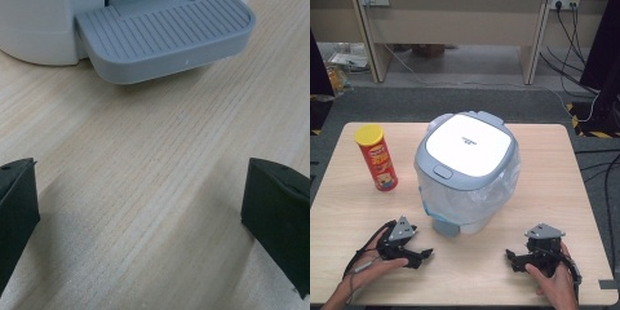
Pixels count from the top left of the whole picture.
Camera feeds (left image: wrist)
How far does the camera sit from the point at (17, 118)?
About 4.8 inches
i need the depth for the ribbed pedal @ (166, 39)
About 4.5 inches
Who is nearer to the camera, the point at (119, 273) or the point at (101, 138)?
The point at (119, 273)
